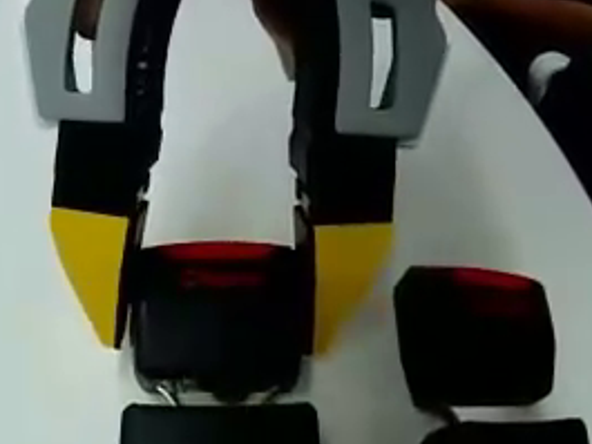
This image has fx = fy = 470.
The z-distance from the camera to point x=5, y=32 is 29.3cm.
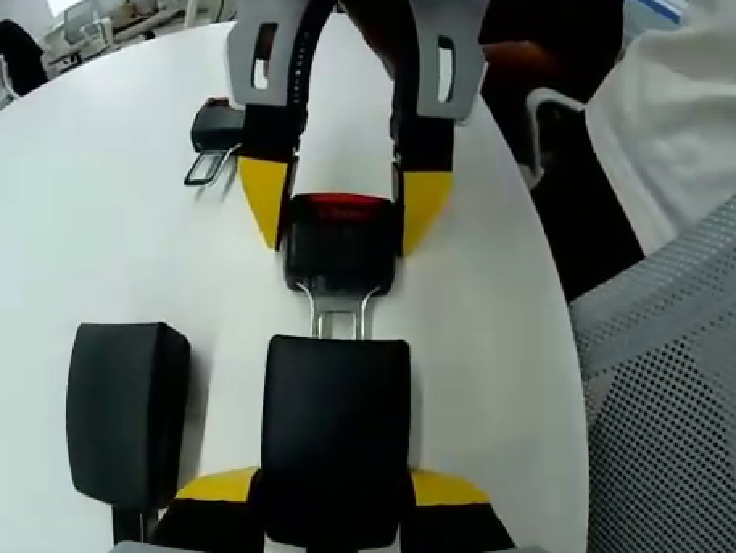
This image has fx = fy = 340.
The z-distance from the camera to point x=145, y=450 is 8.8cm.
